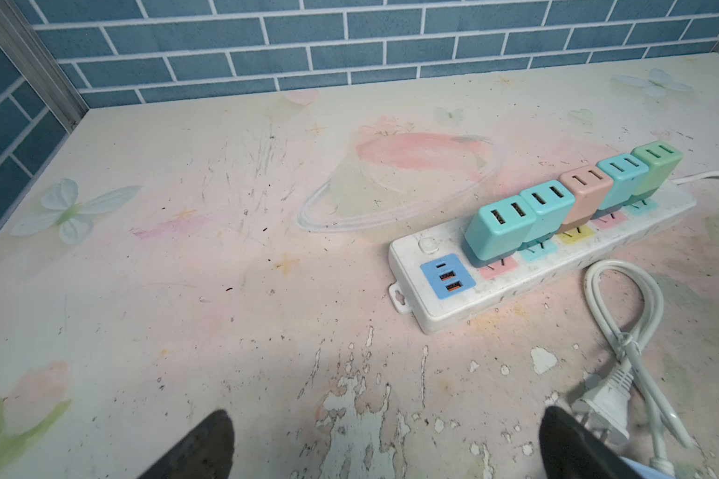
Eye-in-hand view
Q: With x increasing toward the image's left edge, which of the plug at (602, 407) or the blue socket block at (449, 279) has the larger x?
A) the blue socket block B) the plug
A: A) the blue socket block
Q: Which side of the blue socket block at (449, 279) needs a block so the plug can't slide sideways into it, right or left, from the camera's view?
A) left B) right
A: B) right
